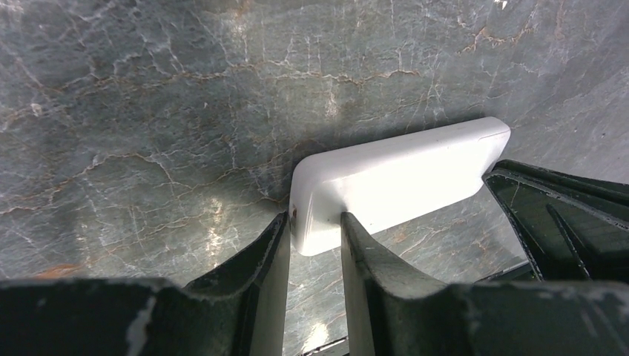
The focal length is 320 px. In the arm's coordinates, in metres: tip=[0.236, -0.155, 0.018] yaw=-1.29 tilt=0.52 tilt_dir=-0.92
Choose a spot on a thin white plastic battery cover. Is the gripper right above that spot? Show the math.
Thin white plastic battery cover: pixel (389, 179)
Going straight down, the gripper lands at: (315, 218)
Error right in the image ≈ 0.035 m
Error up in the image ≈ 0.015 m
Image right, in the arm's axes = (cos(yaw), sin(yaw)) = (cos(-1.29), sin(-1.29)) = (0.277, -0.961)
Image up, in the arm's axes = (-sin(yaw), cos(yaw)) = (0.961, 0.277)
Move = error right × image right + error up × image up = 0.035 × (0.277, -0.961) + 0.015 × (0.961, 0.277) = (0.024, -0.029) m
Goal = tip + move = (0.236, -0.155) + (0.024, -0.029) = (0.260, -0.184) m
Distance to move = √(0.024² + (-0.029)²) = 0.038 m
Lined up (within 0.02 m)? 0.038 ≥ 0.02, so no
